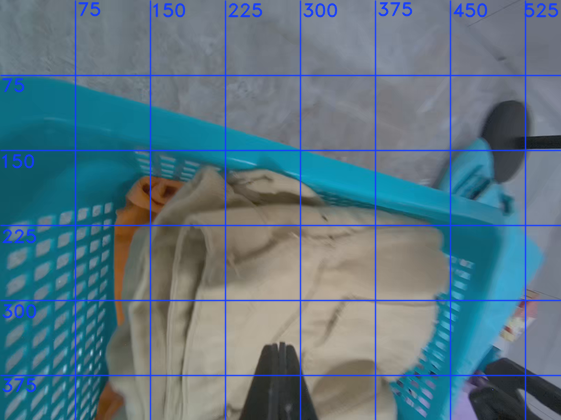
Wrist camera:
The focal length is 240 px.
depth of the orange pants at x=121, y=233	16.1 centimetres
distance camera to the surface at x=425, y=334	20.0 centimetres
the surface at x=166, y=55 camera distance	16.8 centimetres
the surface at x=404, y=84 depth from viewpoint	25.4 centimetres
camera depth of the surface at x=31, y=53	14.3 centimetres
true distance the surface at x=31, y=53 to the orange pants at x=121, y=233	11.1 centimetres
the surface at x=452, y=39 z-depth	26.9 centimetres
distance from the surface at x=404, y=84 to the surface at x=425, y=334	23.7 centimetres
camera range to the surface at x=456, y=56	27.7 centimetres
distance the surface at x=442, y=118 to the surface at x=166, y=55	31.0 centimetres
